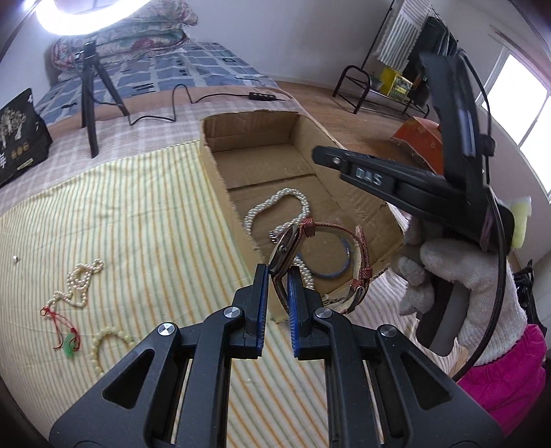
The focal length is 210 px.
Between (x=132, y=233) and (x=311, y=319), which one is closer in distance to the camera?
(x=311, y=319)

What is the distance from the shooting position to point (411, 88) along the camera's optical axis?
159.2 cm

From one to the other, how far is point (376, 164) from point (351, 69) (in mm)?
2037

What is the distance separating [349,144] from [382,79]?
1.14m

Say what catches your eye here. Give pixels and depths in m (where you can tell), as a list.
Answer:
- pearl strand (82, 282)
- cream bead bracelet (103, 340)
- open cardboard box (210, 161): 0.211 m
- wristwatch (287, 246): 0.115 m
- pearl necklace (275, 203)
- blue bangle (340, 273)

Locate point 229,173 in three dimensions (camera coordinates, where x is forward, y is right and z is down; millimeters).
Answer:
(273, -62, -59)

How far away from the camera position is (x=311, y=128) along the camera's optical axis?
1.008 feet

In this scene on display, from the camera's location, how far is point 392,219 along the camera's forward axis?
227mm

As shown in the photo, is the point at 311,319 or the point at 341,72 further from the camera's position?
the point at 341,72

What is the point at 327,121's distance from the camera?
1258mm

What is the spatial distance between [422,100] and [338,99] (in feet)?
3.46

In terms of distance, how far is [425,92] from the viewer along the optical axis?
1551 millimetres

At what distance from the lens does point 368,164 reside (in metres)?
0.12

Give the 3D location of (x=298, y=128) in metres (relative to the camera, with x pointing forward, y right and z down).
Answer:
(0.325, 0.036, -0.147)

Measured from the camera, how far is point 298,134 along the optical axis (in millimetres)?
329

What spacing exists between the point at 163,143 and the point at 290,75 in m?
1.75

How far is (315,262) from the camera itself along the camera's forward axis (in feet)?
0.75

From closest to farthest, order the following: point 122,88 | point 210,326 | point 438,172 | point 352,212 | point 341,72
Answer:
point 210,326, point 352,212, point 122,88, point 438,172, point 341,72
